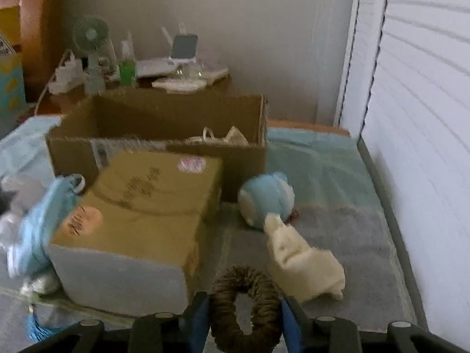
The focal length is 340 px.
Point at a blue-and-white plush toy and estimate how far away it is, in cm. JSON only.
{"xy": [265, 198], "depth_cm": 28.3}
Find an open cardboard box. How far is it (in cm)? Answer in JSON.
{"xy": [166, 129], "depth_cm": 42.2}
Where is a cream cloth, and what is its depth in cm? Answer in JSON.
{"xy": [304, 262], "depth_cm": 22.4}
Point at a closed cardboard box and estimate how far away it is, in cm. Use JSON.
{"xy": [141, 225], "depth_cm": 21.1}
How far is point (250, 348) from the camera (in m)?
0.120
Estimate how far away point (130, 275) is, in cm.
19.9
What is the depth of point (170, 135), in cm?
42.6
